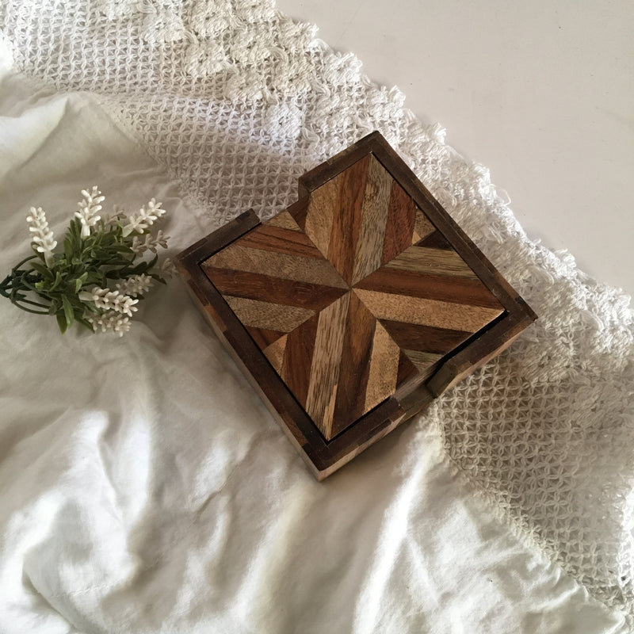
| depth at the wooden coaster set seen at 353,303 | 44.8 centimetres |
